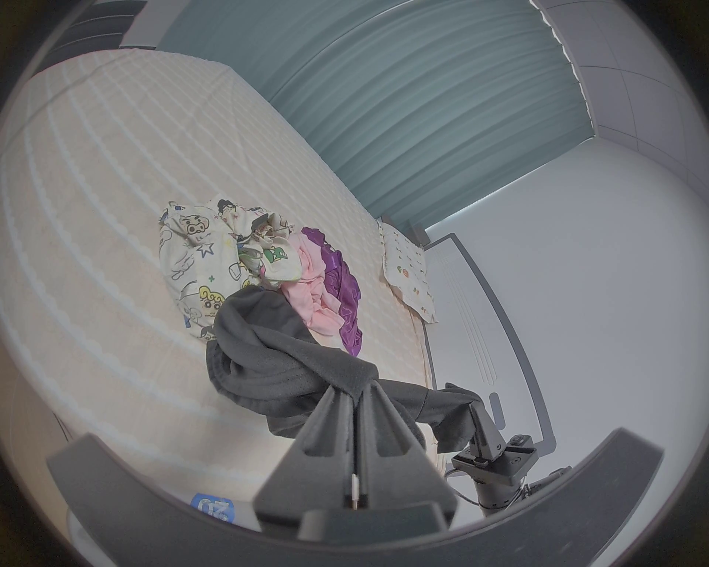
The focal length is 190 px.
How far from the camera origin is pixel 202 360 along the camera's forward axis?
216 mm

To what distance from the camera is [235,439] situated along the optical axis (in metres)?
0.193

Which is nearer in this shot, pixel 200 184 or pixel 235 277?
pixel 235 277

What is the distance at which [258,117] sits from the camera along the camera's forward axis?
0.654m

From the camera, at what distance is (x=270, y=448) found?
0.731 feet

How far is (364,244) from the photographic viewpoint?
3.073 ft

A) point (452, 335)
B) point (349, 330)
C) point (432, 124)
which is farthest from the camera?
point (432, 124)

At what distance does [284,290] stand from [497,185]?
1.980 meters

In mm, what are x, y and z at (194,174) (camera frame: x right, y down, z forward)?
(-352, -240, 310)

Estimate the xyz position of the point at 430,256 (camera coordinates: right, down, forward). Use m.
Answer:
(0.582, -0.201, 1.394)

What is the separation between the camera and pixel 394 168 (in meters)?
1.403

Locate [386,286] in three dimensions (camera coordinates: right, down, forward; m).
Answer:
(0.157, 0.016, 0.909)

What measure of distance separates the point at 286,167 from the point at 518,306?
1.230 meters

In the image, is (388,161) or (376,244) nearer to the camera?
(376,244)

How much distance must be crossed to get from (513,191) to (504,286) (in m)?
1.000

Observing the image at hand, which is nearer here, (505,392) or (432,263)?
(505,392)

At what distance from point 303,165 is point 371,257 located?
557mm

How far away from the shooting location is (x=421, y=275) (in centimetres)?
117.5

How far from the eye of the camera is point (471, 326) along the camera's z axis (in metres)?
0.872

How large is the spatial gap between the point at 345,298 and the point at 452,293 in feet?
2.794

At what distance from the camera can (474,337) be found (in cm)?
82.5

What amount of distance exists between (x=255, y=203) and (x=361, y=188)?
4.253ft

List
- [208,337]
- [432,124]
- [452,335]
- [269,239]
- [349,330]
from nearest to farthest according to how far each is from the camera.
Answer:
[208,337], [269,239], [349,330], [452,335], [432,124]
